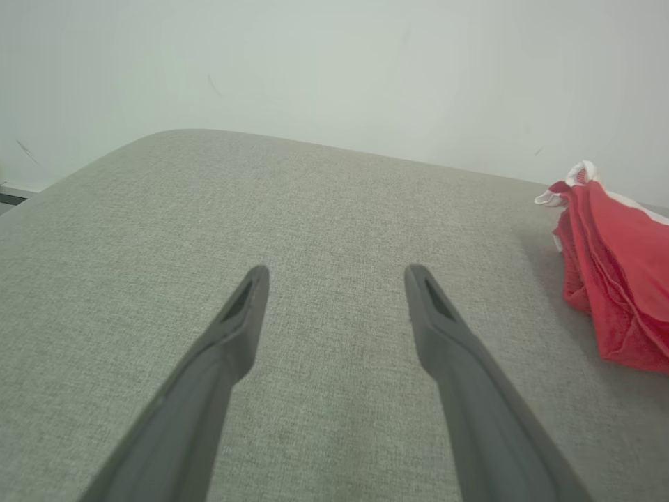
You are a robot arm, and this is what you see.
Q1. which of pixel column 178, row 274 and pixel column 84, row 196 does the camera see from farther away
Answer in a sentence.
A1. Pixel column 84, row 196 is further.

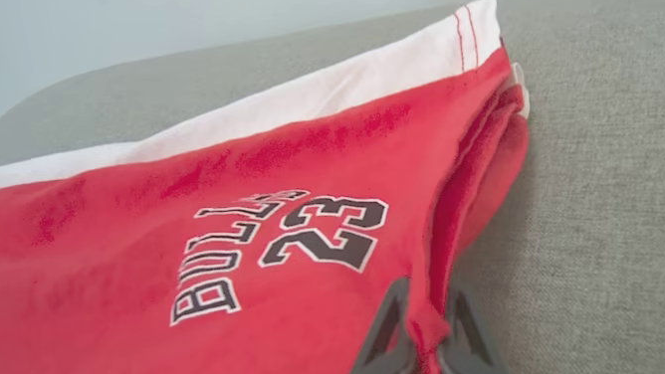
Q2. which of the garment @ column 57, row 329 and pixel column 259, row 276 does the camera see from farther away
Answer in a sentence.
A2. The garment @ column 57, row 329 is further.

